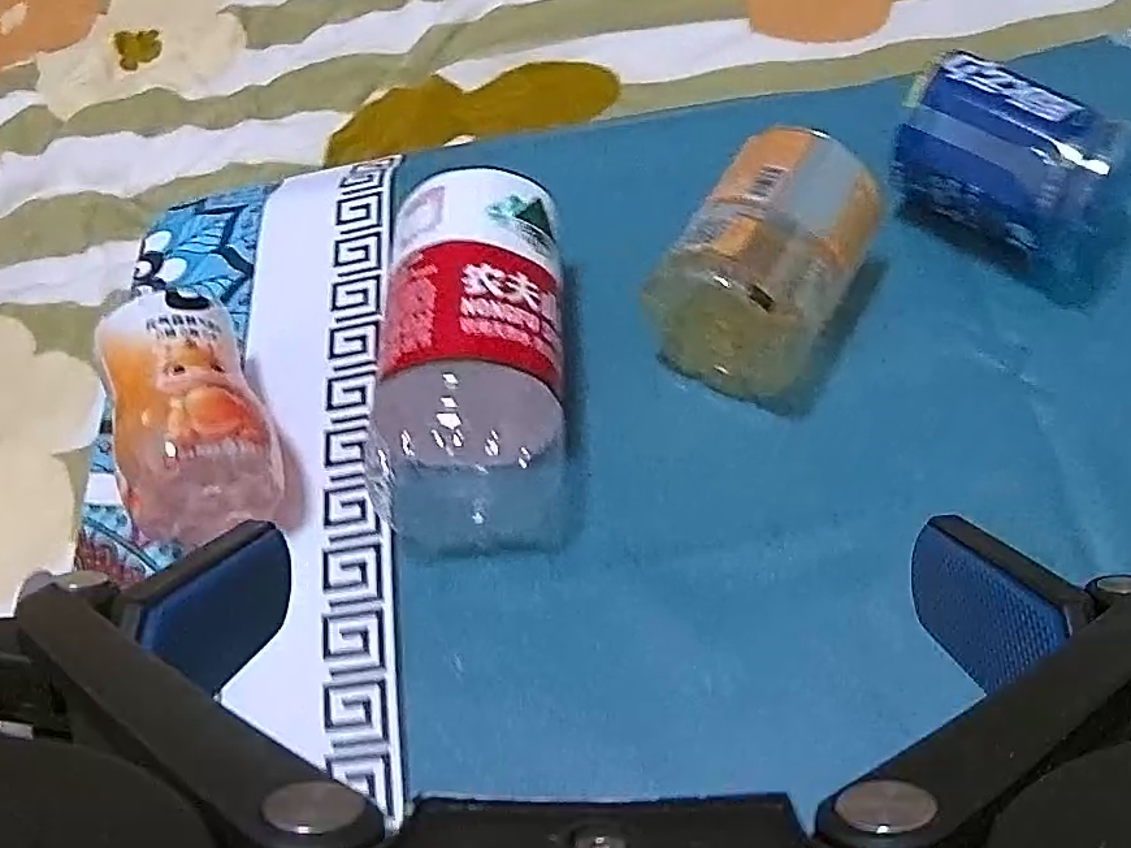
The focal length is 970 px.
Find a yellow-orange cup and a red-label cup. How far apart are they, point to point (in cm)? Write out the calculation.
Yellow-orange cup: pixel (771, 263), depth: about 29.7 cm
Red-label cup: pixel (479, 362), depth: about 28.5 cm
Offset in the image plane: about 9.4 cm
Depth offset = 29.7 - 28.5 = 1.2 cm
Straight-line distance = sqrt(offset in the image plane^2 + depth offset^2) = sqrt(9.4^2 + 1.2^2) = 9.5 cm
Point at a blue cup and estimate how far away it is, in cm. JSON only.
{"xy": [1010, 174], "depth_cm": 32.0}
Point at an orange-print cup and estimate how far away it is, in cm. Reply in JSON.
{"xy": [190, 432], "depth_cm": 28.3}
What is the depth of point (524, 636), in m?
0.286
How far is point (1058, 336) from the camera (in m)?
0.330
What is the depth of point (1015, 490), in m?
0.294
